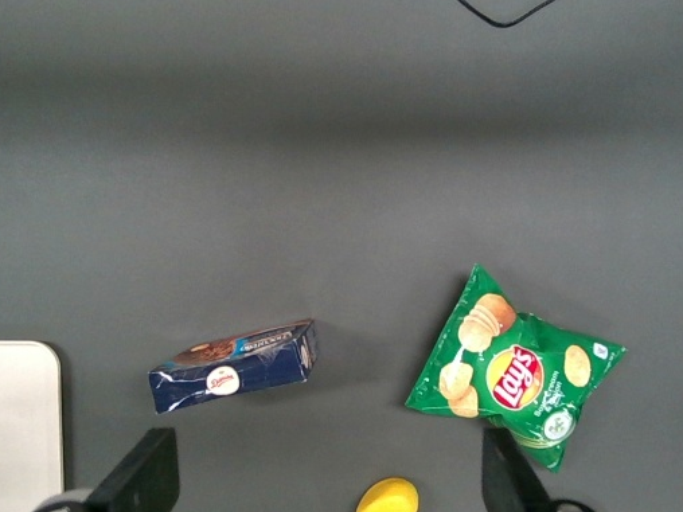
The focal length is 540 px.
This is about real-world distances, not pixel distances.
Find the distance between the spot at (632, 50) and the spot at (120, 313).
66.1 cm

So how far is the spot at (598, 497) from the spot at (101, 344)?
62.1 cm

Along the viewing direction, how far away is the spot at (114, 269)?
62.9 cm

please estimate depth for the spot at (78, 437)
64.4 cm

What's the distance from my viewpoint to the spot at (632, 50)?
60.0 cm

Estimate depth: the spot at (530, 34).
60.2 cm

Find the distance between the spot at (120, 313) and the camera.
63.1 cm

